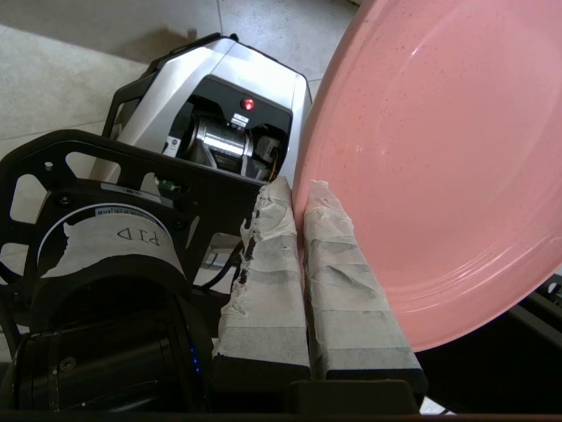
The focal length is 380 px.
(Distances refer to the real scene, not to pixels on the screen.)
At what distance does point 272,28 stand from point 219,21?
147mm

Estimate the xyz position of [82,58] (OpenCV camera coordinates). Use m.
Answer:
(-0.483, -0.371, 0.910)

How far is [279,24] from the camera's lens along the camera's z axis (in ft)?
3.439

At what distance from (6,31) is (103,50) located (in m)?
0.202

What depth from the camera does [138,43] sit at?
93.9cm

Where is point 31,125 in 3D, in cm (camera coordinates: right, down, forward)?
(-63.0, -21.6, 93.3)

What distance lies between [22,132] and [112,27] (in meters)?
0.349

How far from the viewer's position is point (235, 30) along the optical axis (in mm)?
1013

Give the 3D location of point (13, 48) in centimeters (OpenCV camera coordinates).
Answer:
(-61.2, -37.2, 84.8)

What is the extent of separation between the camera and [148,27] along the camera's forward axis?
0.931 meters

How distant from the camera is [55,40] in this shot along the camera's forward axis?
0.870 meters

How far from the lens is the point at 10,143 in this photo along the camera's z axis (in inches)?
36.72

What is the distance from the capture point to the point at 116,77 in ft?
3.139

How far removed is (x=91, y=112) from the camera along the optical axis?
0.974 m

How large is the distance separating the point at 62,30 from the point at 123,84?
17.2cm

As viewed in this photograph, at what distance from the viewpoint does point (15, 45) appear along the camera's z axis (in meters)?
0.846

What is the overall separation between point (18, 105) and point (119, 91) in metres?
0.268
